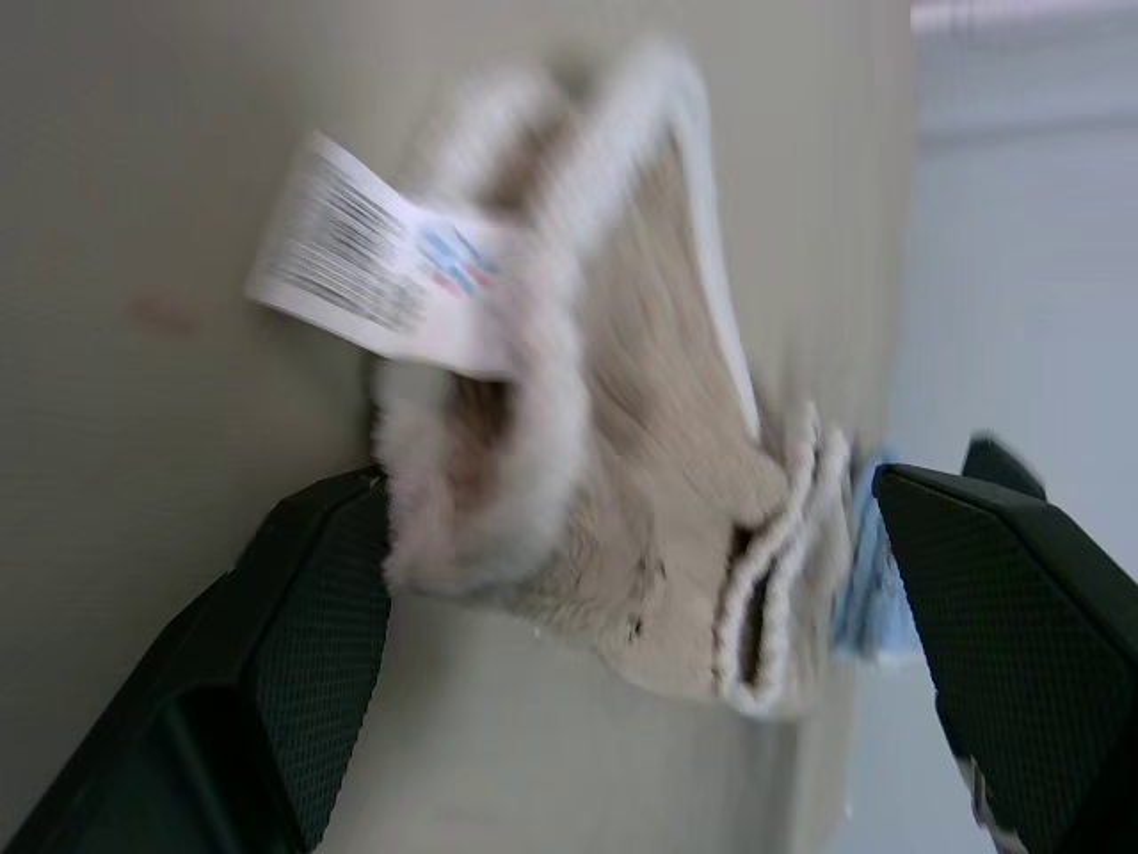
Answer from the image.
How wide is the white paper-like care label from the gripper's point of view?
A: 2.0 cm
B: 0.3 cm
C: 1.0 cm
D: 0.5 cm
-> A
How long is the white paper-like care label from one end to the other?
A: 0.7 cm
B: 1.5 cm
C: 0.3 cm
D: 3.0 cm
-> D
